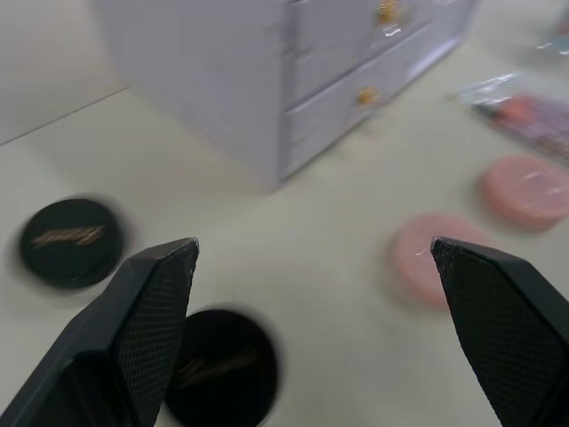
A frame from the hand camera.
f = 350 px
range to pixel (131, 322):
0.061 metres.
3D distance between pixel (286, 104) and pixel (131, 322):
0.145 metres.
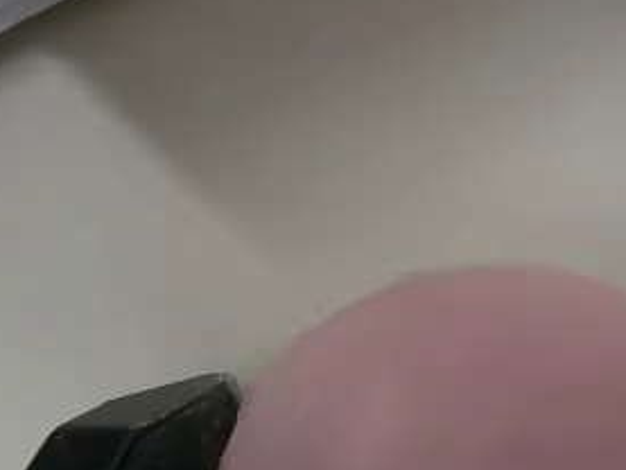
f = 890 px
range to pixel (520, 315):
0.086 metres.
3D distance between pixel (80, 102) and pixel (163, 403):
0.076 metres.
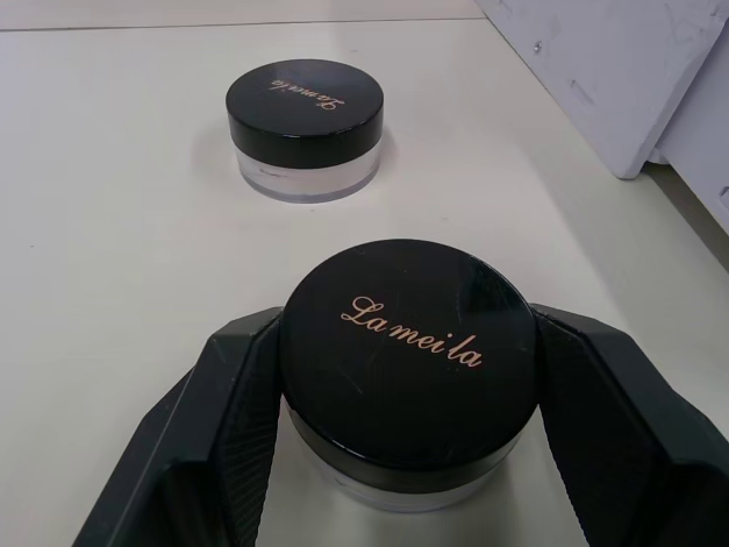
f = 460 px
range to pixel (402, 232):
0.152 metres.
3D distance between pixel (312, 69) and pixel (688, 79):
0.123 metres.
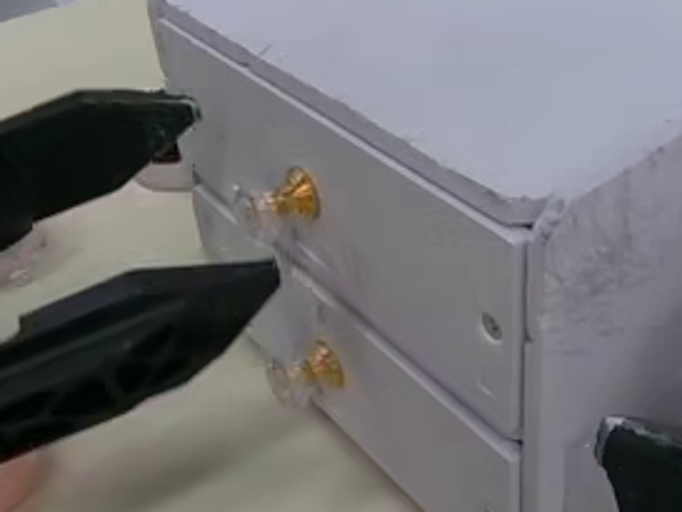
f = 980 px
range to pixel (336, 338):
0.264 metres.
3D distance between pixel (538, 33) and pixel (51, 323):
0.118 metres.
